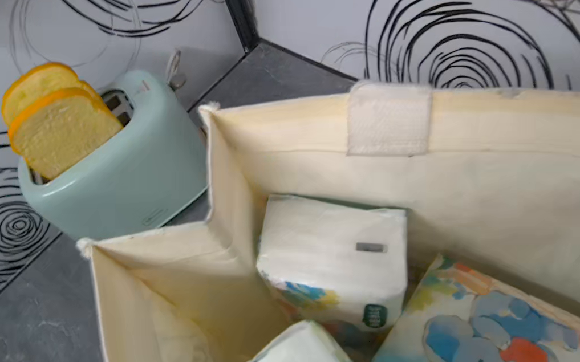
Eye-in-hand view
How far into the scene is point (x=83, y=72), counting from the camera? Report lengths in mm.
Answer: 596 millimetres
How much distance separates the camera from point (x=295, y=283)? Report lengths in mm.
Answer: 225 millimetres
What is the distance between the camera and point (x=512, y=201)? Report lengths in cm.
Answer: 21.7 centimetres
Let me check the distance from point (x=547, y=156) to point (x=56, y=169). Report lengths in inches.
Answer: 18.4 inches
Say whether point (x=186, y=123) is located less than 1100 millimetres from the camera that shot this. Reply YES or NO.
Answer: YES
